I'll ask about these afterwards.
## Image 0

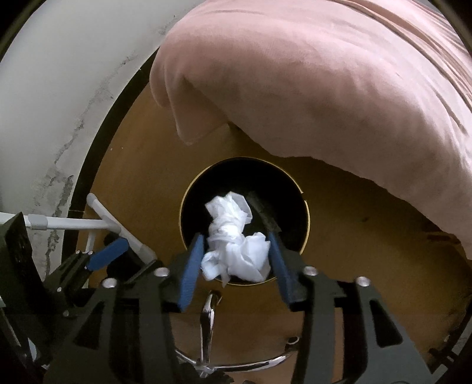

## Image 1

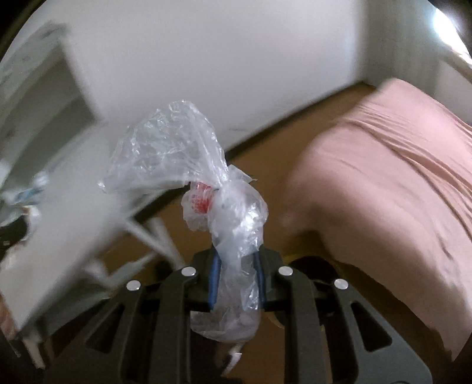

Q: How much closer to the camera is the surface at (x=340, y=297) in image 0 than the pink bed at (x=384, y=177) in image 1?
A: 33.5 cm
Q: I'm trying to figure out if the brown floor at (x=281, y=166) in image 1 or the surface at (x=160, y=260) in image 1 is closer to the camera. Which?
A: the surface at (x=160, y=260) in image 1
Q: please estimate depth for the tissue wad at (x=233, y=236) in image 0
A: around 11.0 cm
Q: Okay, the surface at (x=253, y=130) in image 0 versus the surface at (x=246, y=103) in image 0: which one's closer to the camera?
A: the surface at (x=246, y=103) in image 0
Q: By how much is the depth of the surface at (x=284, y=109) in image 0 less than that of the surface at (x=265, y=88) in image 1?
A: 74.6 cm
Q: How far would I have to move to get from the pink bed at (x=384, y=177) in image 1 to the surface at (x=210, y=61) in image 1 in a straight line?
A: around 81.2 cm
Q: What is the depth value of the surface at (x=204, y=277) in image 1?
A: around 7.5 cm
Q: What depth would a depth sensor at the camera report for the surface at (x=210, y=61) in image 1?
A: around 64.6 cm
